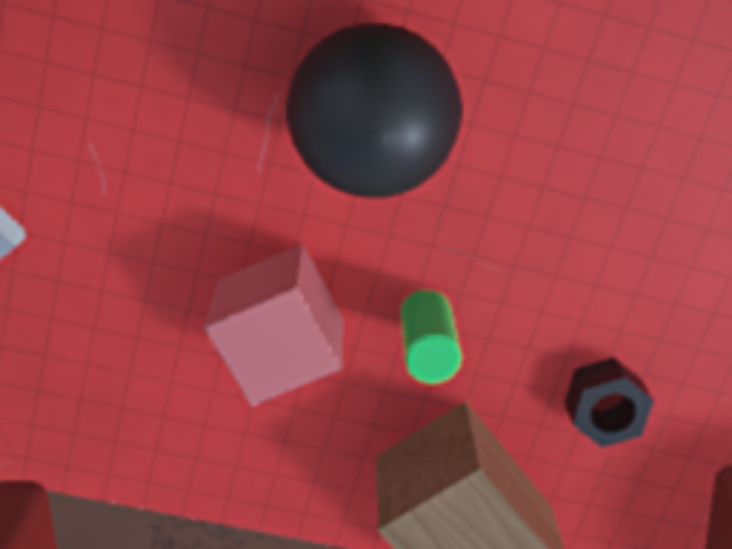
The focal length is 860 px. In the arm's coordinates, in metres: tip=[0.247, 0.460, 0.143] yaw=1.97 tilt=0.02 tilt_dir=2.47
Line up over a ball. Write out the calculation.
Ball: at (373, 110)
Where the gripper would land: (365, 145)
Gap right in the picture ≈ 0.002 m
Gap up in the picture ≈ 0.010 m
Picture right, in the arm's axes = (cos(yaw), sin(yaw)) = (cos(1.97), sin(1.97)) = (-0.389, 0.921)
Picture up, in the arm's axes = (-sin(yaw), cos(yaw)) = (-0.921, -0.389)
Move = gap right × picture right + gap up × picture up = 0.002 × (-0.389, 0.921) + 0.010 × (-0.921, -0.389) = (-0.010, -0.002) m
Goal = tip + move = (0.247, 0.460) + (-0.010, -0.002) = (0.237, 0.458) m
Distance to move = √((-0.010)² + (-0.002)²) = 0.010 m
Lined up to begin with (within 0.02 m)? 0.010 < 0.02, so yes
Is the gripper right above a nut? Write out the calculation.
Nut: at (616, 416)
Where the gripper would land: (365, 145)
Gap right in the picture ≈ 0.088 m
Gap up in the picture ≈ -0.121 m
Picture right, in the arm's axes = (cos(yaw), sin(yaw)) = (cos(1.97), sin(1.97)) = (-0.389, 0.921)
Picture up, in the arm's axes = (-sin(yaw), cos(yaw)) = (-0.921, -0.389)
Move = gap right × picture right + gap up × picture up = 0.088 × (-0.389, 0.921) + (-0.121) × (-0.921, -0.389) = (0.077, 0.128) m
Goal = tip + move = (0.247, 0.460) + (0.077, 0.128) = (0.324, 0.588) m
Distance to move = √(0.077² + 0.128²) = 0.149 m
Lined up (within 0.02 m)? 0.149 ≥ 0.02, so no
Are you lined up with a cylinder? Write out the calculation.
Cylinder: at (430, 335)
Where the gripper would land: (365, 145)
Gap right in the picture ≈ 0.018 m
Gap up in the picture ≈ -0.070 m
Picture right, in the arm's axes = (cos(yaw), sin(yaw)) = (cos(1.97), sin(1.97)) = (-0.389, 0.921)
Picture up, in the arm's axes = (-sin(yaw), cos(yaw)) = (-0.921, -0.389)
Move = gap right × picture right + gap up × picture up = 0.018 × (-0.389, 0.921) + (-0.070) × (-0.921, -0.389) = (0.057, 0.044) m
Goal = tip + move = (0.247, 0.460) + (0.057, 0.044) = (0.304, 0.504) m
Distance to move = √(0.057² + 0.044²) = 0.072 m
Lined up (within 0.02 m)? 0.072 ≥ 0.02, so no
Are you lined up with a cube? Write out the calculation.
Cube: at (275, 324)
Where the gripper would land: (365, 145)
Gap right in the picture ≈ -0.029 m
Gap up in the picture ≈ -0.063 m
Picture right, in the arm's axes = (cos(yaw), sin(yaw)) = (cos(1.97), sin(1.97)) = (-0.389, 0.921)
Picture up, in the arm's axes = (-sin(yaw), cos(yaw)) = (-0.921, -0.389)
Move = gap right × picture right + gap up × picture up = -0.029 × (-0.389, 0.921) + (-0.063) × (-0.921, -0.389) = (0.069, -0.002) m
Goal = tip + move = (0.247, 0.460) + (0.069, -0.002) = (0.316, 0.458) m
Distance to move = √(0.069² + (-0.002)²) = 0.069 m
Lined up (within 0.02 m)? 0.069 ≥ 0.02, so no
